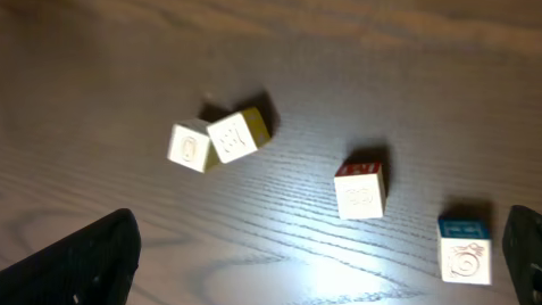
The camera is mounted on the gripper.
If the pale cream block seen at column 192, row 151 were shoved sideways into the red-faced cube seen at column 358, row 178, which side of the pale cream block seen at column 192, row 151 would take the hit, left or right, as the camera sees it?
Right.

Which way should the red-faced cube seen at column 358, row 178 slide to get farther from the centre of the photo, right or left?
Right.

